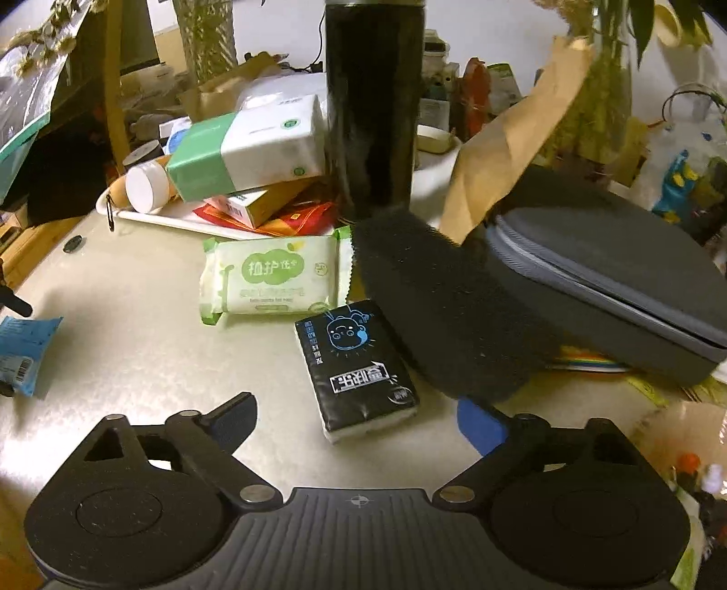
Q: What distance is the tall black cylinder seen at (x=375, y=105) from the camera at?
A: 18.7cm.
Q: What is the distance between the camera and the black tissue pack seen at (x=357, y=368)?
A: 17.8cm.
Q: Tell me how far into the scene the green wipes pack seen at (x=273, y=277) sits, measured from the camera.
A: 22.0cm.
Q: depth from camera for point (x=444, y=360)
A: 16.9cm.
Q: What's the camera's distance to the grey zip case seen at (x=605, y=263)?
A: 15.1cm.
